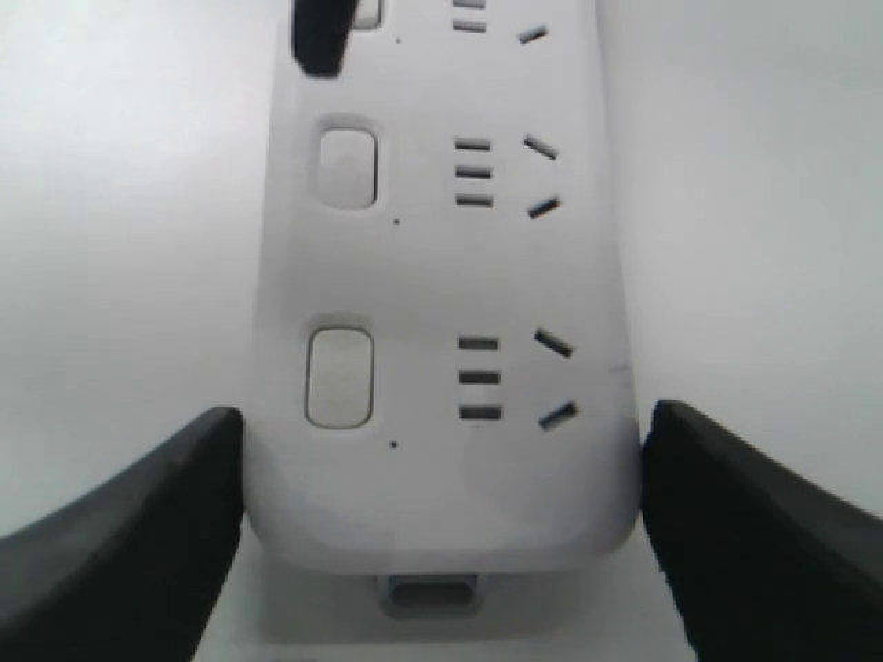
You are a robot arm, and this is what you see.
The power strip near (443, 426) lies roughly 1 cm from the fingertips.
